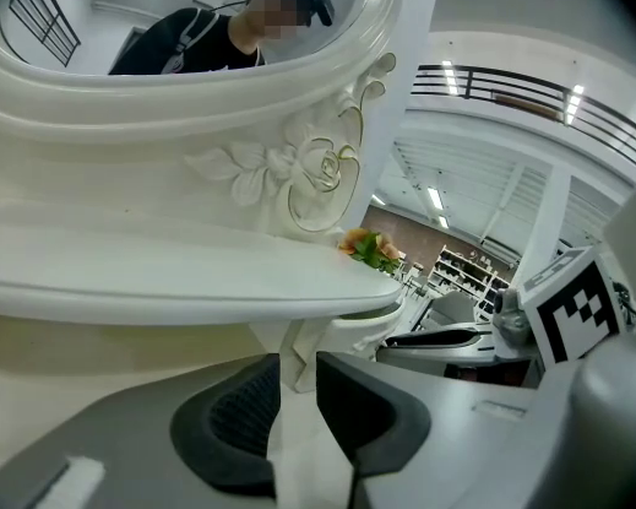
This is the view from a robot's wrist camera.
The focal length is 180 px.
| point x=281, y=314 range from camera | 91 millimeters |
| closer one (point x=430, y=307, point x=218, y=357) | Point x=218, y=357 |
| farther item, point x=185, y=377 vs point x=189, y=353 | Point x=189, y=353 |
